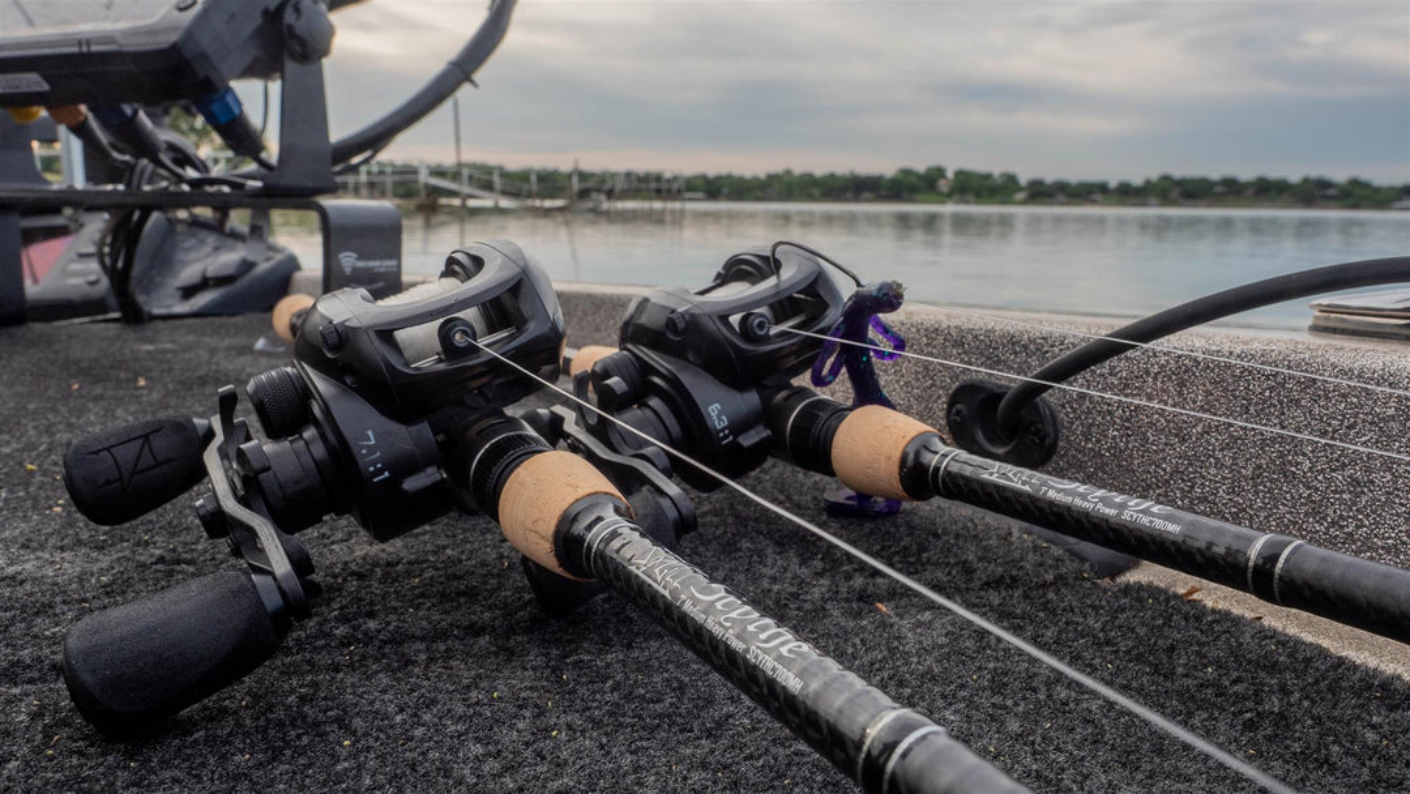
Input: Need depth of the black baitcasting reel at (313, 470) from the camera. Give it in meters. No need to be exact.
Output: 0.20
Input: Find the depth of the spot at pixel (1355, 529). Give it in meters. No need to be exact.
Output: 0.21
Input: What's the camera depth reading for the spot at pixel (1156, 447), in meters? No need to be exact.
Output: 0.24
